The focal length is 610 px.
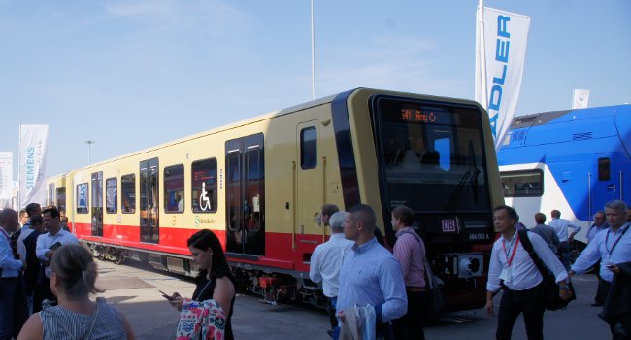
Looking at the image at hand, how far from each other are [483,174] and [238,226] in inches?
169

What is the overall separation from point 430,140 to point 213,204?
15.2 feet

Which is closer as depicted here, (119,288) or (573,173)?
(119,288)

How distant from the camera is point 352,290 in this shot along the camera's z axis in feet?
13.4

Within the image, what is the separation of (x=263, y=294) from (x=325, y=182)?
3.21m

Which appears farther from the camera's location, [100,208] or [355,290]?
[100,208]

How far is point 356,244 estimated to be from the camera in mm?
4219

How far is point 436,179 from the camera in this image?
8.80 meters

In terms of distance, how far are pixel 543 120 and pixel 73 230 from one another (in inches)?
640

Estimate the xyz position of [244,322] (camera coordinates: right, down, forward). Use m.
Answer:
(-1.06, 2.26, 9.12)

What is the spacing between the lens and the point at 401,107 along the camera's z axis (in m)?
8.70

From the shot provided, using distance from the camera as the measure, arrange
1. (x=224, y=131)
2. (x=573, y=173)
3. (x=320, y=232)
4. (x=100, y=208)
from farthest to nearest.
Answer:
(x=100, y=208), (x=573, y=173), (x=224, y=131), (x=320, y=232)

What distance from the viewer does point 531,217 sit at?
16109 millimetres

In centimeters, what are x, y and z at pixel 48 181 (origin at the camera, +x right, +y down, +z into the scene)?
(-1118, 47, 2567)

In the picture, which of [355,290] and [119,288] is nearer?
[355,290]

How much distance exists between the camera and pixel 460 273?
8414 millimetres

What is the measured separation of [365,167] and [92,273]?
17.9 feet

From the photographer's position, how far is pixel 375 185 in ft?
26.7

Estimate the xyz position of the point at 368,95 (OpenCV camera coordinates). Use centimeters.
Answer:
(72, -101, 838)

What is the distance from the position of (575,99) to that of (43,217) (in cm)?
2157

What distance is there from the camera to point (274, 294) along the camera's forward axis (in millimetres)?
10406

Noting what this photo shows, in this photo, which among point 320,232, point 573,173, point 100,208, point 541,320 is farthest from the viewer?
point 100,208

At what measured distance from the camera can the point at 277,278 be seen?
401 inches
